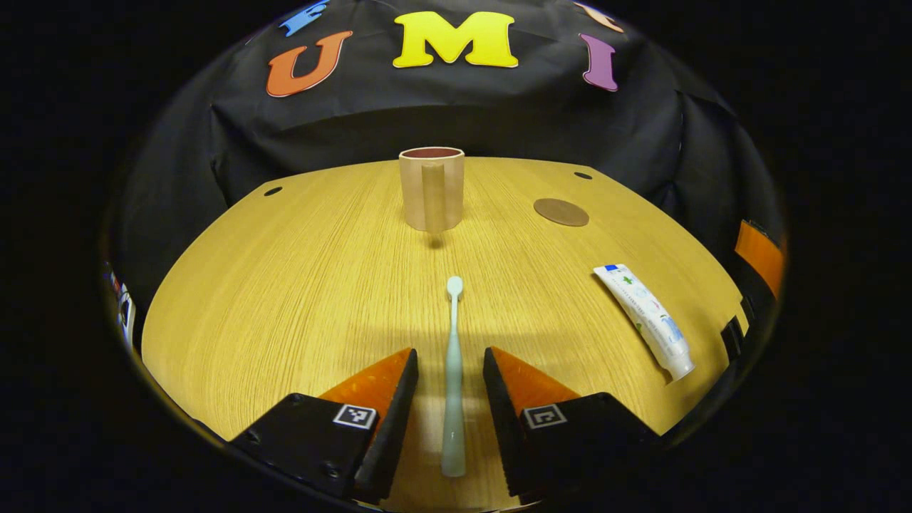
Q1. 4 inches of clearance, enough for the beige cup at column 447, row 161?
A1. yes

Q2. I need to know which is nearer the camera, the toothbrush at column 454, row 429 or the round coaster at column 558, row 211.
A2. That's the toothbrush.

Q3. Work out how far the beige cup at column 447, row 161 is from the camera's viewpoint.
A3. Around 8.1 inches.

